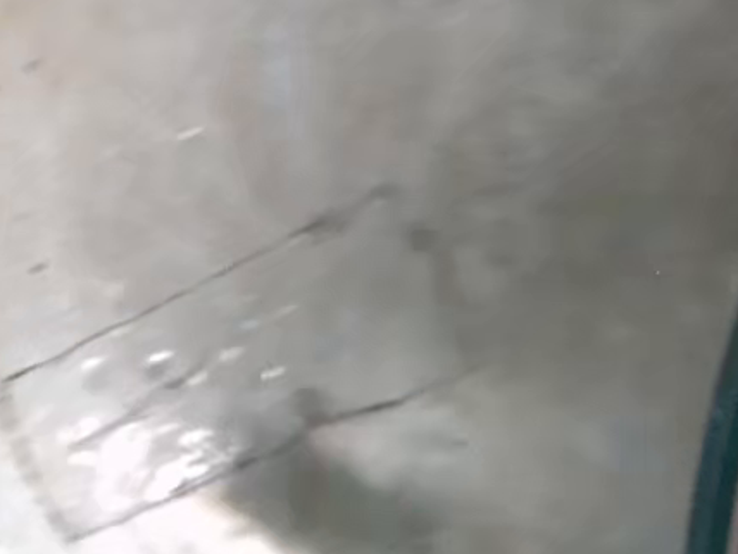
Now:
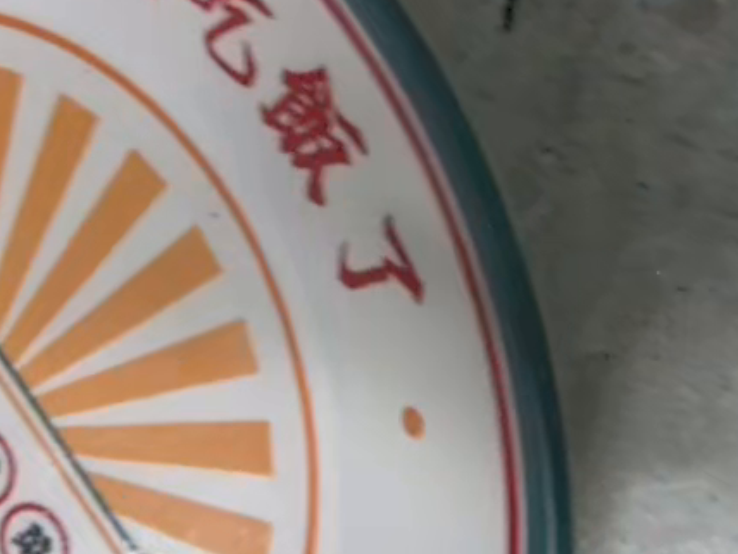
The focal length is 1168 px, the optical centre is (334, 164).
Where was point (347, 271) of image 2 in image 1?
out of view
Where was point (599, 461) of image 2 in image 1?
out of view
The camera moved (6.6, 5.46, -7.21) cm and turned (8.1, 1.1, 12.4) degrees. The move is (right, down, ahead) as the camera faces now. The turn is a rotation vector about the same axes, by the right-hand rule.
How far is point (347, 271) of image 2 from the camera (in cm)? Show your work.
Same point in image 1: out of view, so can't triangulate
Estimated depth ≈ 15.5 cm
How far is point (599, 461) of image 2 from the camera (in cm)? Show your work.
Same point in image 1: out of view, so can't triangulate
Estimated depth ≈ 15.5 cm
